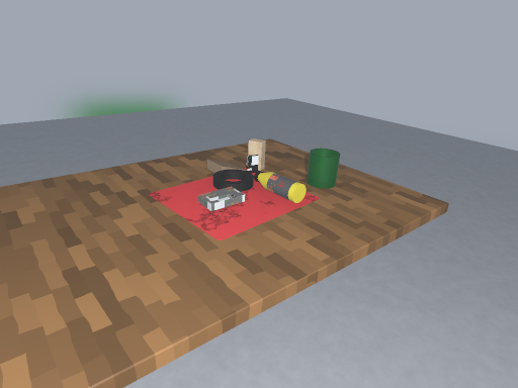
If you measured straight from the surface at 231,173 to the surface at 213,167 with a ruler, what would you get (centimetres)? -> 7.4 cm.
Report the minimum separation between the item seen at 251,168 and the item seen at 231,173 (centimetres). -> 3.8 cm.
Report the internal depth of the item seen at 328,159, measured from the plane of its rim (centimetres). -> 8.9 cm.
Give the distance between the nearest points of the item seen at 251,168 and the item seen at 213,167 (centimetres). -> 1.7 cm.
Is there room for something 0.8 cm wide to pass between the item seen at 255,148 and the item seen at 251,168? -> Yep.
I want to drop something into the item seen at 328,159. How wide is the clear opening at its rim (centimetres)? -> 7.5 cm.
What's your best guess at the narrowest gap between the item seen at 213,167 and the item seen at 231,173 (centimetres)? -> 1.1 cm.
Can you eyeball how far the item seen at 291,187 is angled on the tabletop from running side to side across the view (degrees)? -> 47 degrees.
